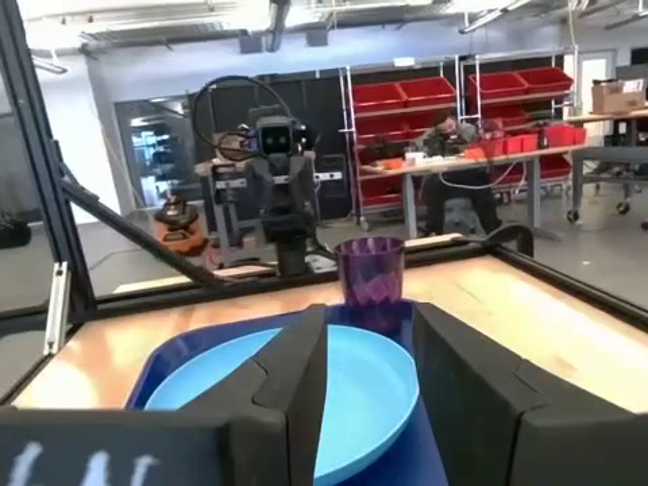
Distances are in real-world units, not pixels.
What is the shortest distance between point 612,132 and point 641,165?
422 mm

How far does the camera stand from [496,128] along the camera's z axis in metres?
3.529

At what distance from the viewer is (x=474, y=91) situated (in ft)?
14.176

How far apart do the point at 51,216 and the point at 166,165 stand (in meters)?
4.400

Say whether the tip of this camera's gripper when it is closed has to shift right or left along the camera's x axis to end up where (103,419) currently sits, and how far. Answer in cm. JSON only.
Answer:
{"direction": "left", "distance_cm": 2.9}

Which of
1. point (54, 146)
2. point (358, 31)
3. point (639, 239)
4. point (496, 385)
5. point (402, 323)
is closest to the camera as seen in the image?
point (496, 385)

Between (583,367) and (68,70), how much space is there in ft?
18.157

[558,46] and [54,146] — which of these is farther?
[558,46]

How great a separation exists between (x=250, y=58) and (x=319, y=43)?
786 millimetres

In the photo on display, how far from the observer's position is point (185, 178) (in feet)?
15.838

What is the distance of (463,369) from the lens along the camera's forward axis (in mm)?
73

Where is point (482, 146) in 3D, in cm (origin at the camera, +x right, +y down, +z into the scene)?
(126.0, -76.6, 346.0)

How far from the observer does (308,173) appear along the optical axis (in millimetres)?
581

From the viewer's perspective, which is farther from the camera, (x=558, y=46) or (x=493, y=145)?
(x=558, y=46)

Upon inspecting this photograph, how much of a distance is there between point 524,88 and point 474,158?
1.515 metres

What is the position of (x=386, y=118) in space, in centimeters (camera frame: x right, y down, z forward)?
(58.6, -116.3, 407.3)

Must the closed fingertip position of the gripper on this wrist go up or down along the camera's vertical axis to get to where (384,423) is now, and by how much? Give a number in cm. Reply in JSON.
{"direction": "down", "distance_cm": 13.5}

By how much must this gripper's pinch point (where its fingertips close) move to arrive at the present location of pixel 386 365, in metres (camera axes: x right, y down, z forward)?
(0.053, 0.106, 0.337)

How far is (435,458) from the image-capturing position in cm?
34.0

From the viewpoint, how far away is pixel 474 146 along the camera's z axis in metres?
3.503

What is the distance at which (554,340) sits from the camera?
0.486 meters

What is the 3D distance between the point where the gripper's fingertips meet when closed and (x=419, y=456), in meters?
0.285

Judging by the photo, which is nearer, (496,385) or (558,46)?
(496,385)

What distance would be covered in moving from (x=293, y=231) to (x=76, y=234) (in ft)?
1.156

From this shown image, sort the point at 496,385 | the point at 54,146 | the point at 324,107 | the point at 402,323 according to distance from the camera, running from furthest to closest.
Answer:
the point at 324,107 → the point at 54,146 → the point at 402,323 → the point at 496,385

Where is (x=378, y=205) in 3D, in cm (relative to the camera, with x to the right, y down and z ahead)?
(54.0, -36.6, 431.5)

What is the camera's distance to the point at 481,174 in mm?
3598
